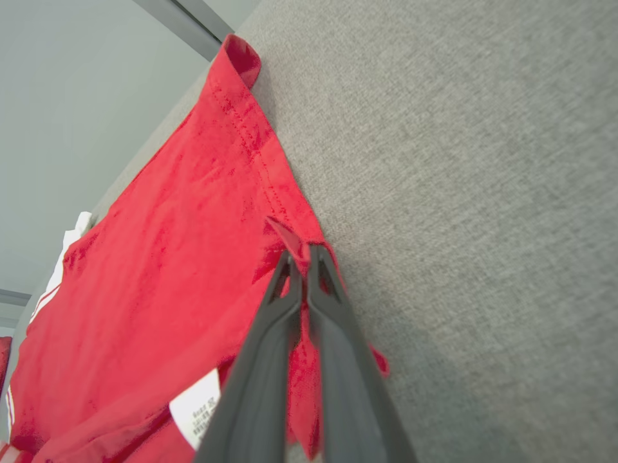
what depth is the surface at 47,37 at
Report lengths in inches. 19.1 in
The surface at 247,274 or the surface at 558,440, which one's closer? the surface at 558,440
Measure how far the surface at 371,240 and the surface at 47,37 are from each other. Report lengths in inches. 26.4 in
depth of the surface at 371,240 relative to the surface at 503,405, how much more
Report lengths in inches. 1.4 in
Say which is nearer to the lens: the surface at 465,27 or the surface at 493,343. the surface at 493,343
